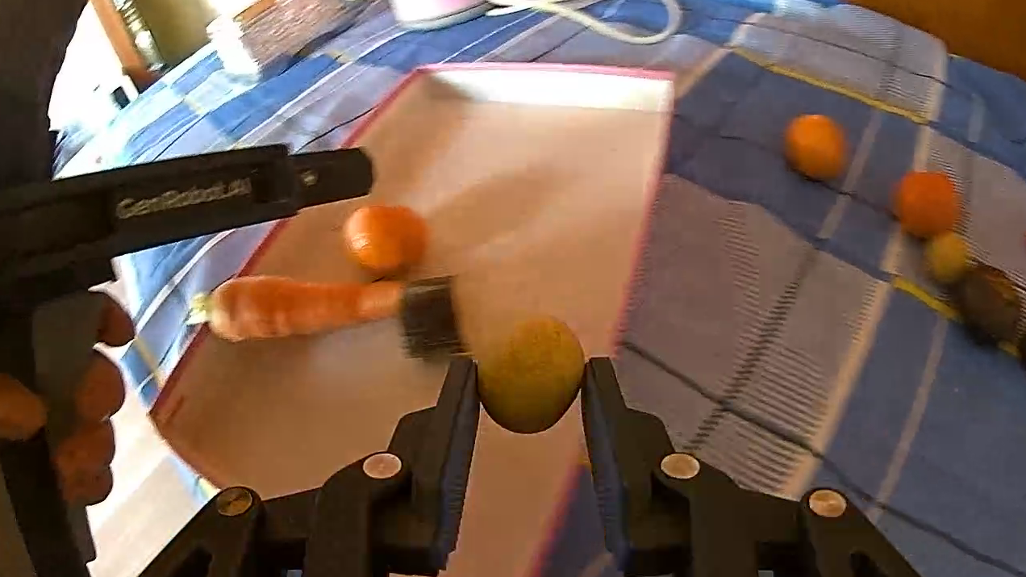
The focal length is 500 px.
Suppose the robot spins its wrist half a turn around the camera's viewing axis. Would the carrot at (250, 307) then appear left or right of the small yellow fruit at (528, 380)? right
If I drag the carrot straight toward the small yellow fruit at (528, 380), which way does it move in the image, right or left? right
